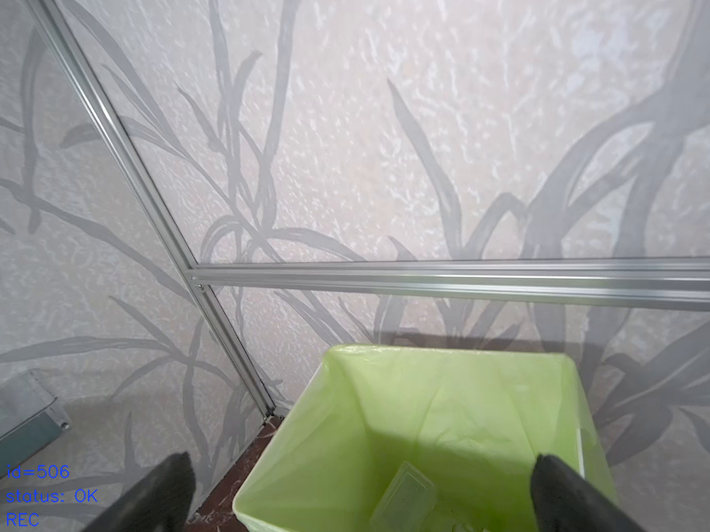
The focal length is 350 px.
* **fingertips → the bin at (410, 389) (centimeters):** 37
